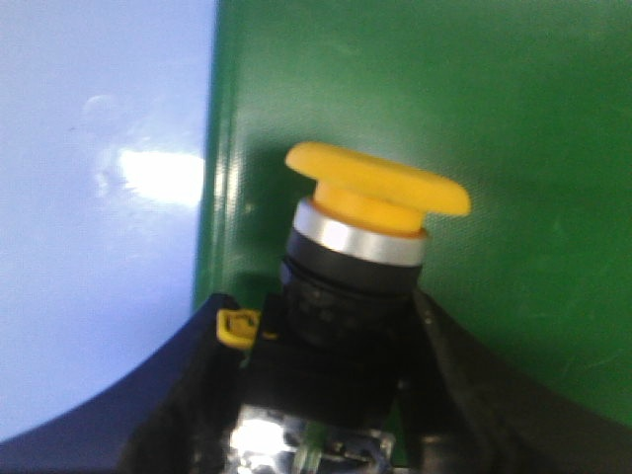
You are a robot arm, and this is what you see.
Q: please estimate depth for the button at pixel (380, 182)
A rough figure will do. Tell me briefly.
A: Its depth is about 0.10 m.
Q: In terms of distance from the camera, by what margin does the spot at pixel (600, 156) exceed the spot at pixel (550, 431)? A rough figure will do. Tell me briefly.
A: Estimated 0.08 m.
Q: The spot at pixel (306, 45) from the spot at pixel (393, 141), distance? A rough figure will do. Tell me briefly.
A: That's roughly 0.04 m.
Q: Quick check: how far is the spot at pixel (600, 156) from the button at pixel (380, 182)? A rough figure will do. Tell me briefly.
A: 0.09 m or so.
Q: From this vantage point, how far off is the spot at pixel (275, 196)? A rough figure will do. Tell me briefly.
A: The depth is 0.15 m.
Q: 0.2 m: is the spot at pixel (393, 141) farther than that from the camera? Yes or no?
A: no
